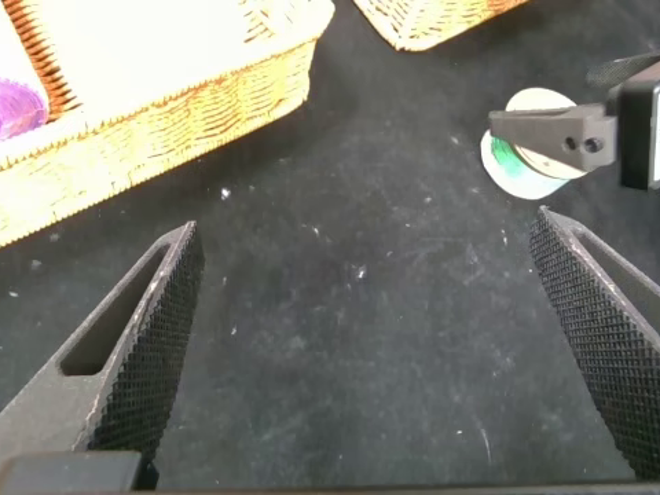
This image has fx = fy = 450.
[INFO] the spot at pixel (x=267, y=154) distance to camera (mm): 272
[INFO] nearer of the spot at pixel (x=575, y=85) and the spot at pixel (x=556, y=120): spot at pixel (x=556, y=120)
[INFO] the spot at pixel (x=494, y=278) distance from lens (mm): 273
[INFO] camera-to-spot at pixel (x=99, y=246) distance (mm): 233
[INFO] the spot at pixel (x=252, y=472) camera range (mm): 209
[INFO] camera range to the spot at pixel (x=644, y=198) (mm): 321
